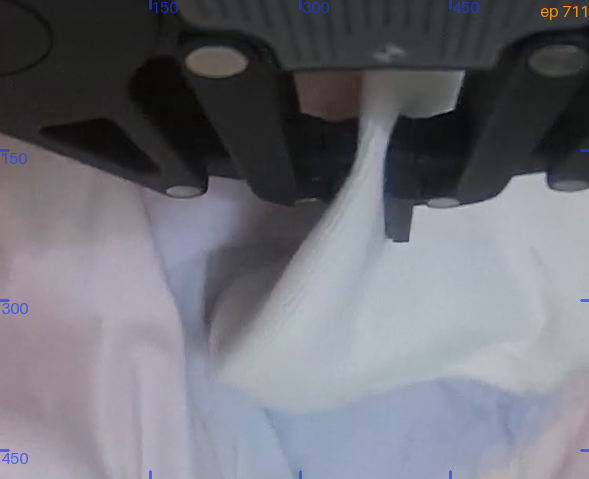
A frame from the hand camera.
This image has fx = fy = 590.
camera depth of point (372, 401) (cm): 26
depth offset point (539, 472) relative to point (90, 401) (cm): 18
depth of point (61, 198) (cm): 15
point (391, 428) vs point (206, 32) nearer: point (206, 32)
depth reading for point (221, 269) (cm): 20
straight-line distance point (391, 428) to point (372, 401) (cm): 2
